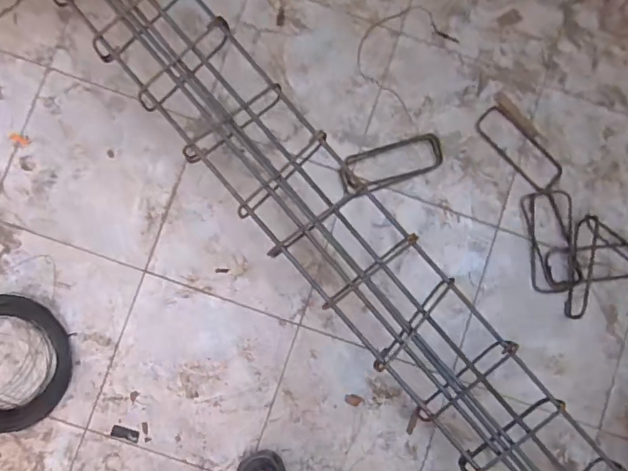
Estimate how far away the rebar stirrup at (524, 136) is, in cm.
122.1
